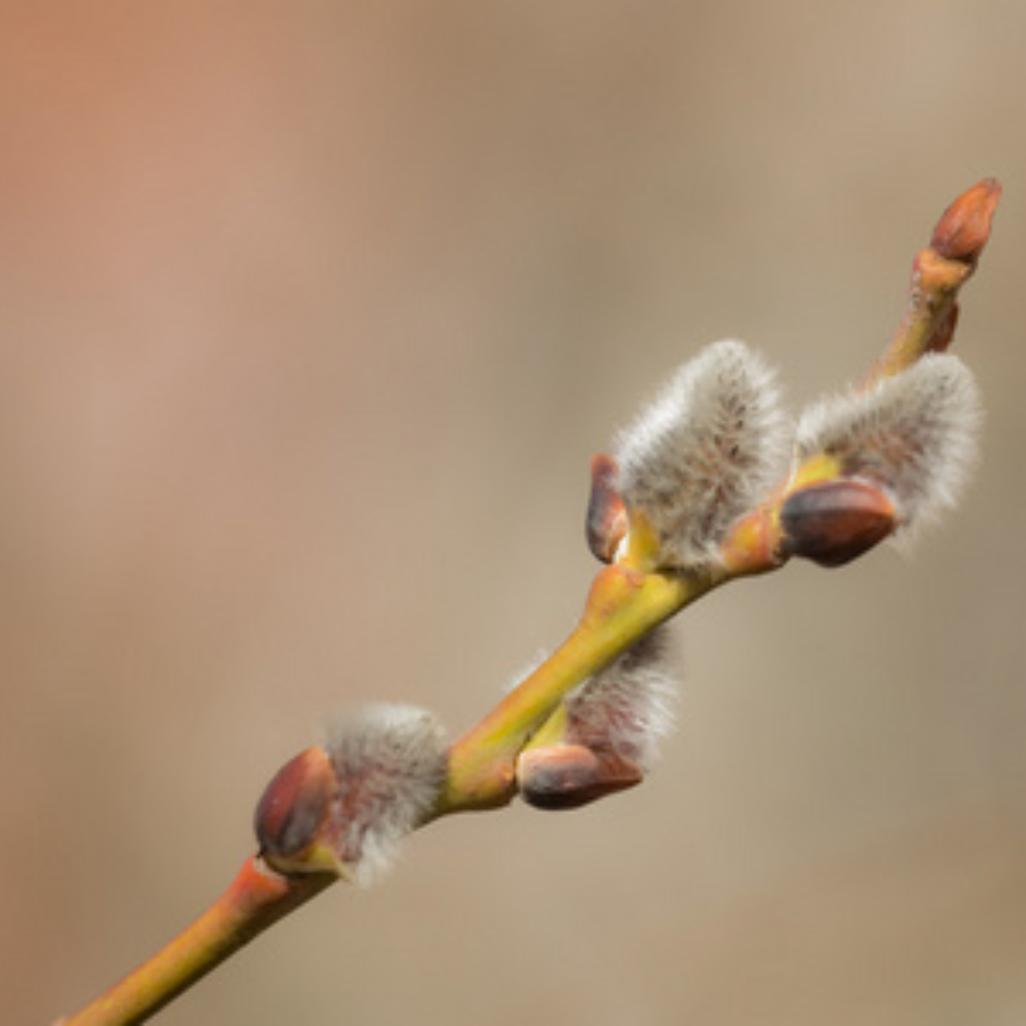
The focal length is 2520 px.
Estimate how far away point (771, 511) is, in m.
0.162
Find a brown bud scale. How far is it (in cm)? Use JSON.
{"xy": [836, 521], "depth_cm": 15.8}
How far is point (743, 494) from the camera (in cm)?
16.6
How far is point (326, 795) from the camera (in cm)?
16.3
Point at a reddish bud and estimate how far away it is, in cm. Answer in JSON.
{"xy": [572, 774], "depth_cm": 16.5}
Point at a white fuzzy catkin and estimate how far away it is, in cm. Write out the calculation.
Location: (702, 453)
Opposite edges: (661, 562), (747, 350)
Span in the image = sqrt((747 - 661)^2 + (562 - 350)^2) = 229 px
Real span: about 1.5 cm
Distance = focal length * real span / span in the image = 2520 * 1.5 / 229 = 16.5 cm
